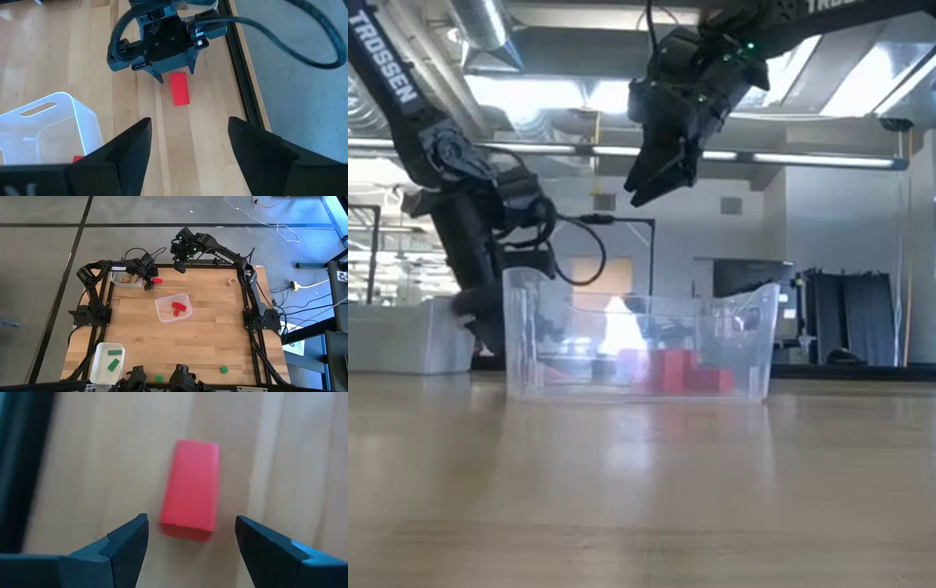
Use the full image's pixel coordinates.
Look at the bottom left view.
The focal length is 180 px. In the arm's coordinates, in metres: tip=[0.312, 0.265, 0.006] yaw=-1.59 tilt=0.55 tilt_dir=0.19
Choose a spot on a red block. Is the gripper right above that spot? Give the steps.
Red block: at (191, 490)
Going straight down, the gripper lands at: (191, 522)
Gap right in the picture ≈ 0.001 m
Gap up in the picture ≈ 0.018 m
Picture right, in the arm's axes = (cos(yaw), sin(yaw)) = (cos(-1.59), sin(-1.59)) = (-0.019, -1.000)
Picture up, in the arm's axes = (-sin(yaw), cos(yaw)) = (1.000, -0.019)
Move = gap right * picture right + gap up * picture up = 0.001 * (-0.019, -1.000) + 0.018 * (1.000, -0.019) = (0.018, -0.001) m
New position = tip + move = (0.312, 0.265) + (0.018, -0.001) = (0.330, 0.264) m
Distance to move = sqrt(0.018^2 + (-0.001)^2) = 0.018 m
Lined up (within 0.02 m)? 0.018 < 0.02, so yes
